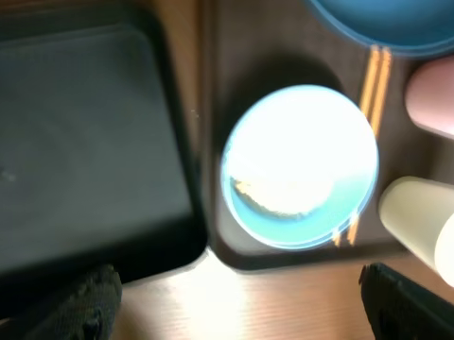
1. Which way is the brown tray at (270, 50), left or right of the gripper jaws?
Right.
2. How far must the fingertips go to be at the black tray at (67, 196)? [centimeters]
Approx. 19.4 cm.
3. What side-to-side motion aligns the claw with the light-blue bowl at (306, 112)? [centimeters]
5.2 cm right.
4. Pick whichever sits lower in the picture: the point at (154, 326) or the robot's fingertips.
The point at (154, 326).
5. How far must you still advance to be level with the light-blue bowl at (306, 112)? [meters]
Approx. 0.159 m.
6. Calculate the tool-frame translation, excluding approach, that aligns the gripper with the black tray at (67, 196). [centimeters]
13.2 cm left, then 5.0 cm down.
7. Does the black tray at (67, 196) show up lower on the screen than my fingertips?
No.
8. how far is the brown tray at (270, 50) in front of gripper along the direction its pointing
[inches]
Approx. 7.5 in.
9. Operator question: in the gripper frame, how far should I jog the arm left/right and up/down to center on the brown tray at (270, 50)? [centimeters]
2.6 cm right, then 5.1 cm up.
